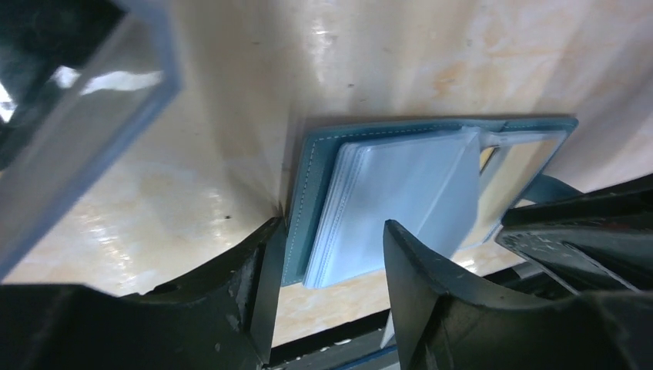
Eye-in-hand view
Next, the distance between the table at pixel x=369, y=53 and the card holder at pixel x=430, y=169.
6.5 cm

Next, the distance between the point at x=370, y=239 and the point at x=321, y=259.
2.7 cm

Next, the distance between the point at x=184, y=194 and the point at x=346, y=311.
17.3 cm

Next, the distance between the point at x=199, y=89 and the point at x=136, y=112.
1.9 cm

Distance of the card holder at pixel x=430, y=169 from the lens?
15.3 cm

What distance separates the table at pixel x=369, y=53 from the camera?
11.1 cm

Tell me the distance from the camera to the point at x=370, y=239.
17.2 cm

